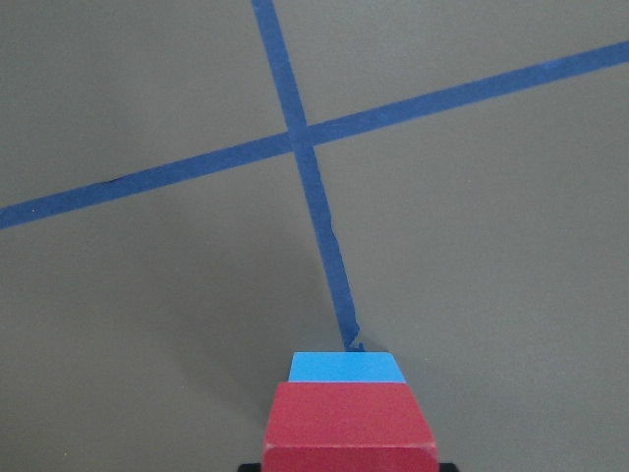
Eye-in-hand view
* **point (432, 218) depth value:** 0.23 m
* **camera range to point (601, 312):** 0.23 m
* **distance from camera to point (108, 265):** 0.23 m
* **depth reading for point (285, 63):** 0.22 m
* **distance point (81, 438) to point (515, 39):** 0.29 m
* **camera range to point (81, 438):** 0.23 m
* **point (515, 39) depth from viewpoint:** 0.22 m
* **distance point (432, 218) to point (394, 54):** 0.08 m
